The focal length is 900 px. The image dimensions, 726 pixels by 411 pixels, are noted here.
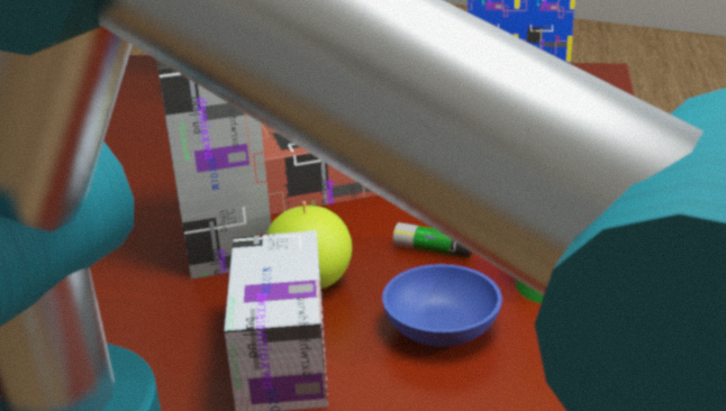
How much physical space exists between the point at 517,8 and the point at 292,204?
0.948 ft

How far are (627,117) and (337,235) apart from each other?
462 millimetres

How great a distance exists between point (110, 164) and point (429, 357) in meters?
0.28

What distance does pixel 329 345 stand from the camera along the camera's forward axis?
69.6 cm

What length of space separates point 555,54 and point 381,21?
0.61 m

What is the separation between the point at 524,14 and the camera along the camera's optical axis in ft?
2.86

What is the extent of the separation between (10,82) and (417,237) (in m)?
0.45

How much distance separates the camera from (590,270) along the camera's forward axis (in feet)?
0.86

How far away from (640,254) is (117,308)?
57.9cm

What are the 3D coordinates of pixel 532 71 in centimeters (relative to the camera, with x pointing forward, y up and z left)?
(29.8, 4.4, -5.6)

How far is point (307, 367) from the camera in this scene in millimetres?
615

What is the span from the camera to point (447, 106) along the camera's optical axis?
0.976ft

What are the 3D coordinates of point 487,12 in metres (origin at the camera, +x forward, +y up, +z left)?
(0.880, 0.188, -0.121)

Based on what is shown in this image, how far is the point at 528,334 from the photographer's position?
2.292 feet

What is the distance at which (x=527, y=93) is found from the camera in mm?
294

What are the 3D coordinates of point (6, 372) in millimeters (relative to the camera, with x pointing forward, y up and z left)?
(546, -102, 217)

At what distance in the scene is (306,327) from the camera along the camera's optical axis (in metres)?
0.60

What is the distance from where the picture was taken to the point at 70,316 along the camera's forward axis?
544mm
